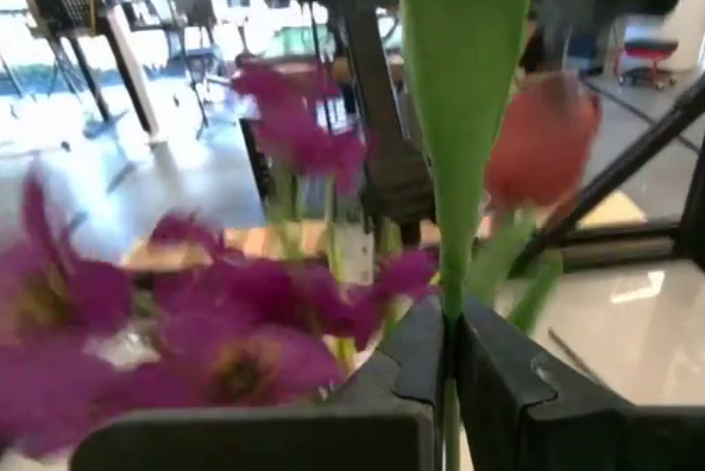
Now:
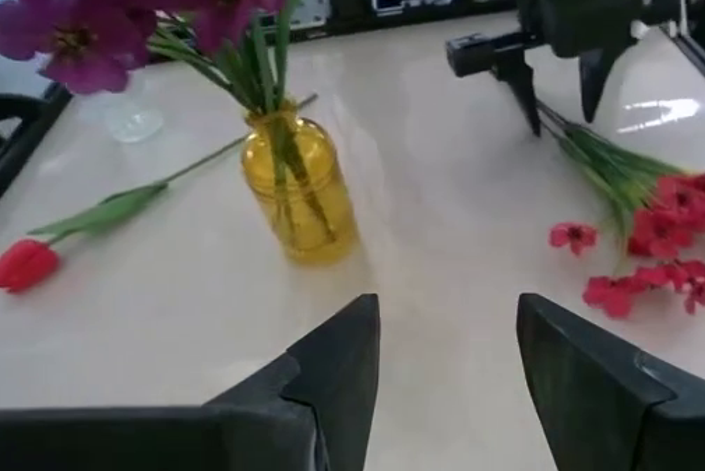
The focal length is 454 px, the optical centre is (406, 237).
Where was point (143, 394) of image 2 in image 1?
out of view
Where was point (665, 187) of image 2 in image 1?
out of view
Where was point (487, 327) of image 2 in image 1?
out of view
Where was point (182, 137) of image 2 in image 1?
hidden
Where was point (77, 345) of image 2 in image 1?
out of view
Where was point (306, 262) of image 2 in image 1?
out of view
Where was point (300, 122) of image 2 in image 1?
out of view
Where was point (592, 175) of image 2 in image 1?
out of view
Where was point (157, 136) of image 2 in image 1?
hidden
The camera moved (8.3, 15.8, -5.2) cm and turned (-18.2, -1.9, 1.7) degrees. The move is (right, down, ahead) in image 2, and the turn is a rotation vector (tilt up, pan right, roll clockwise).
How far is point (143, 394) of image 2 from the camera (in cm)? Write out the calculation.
In image 1: out of view, so can't triangulate
Depth ≈ 30.3 cm
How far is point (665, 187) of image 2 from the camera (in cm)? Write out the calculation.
In image 1: out of view, so can't triangulate
Depth ≈ 31.2 cm
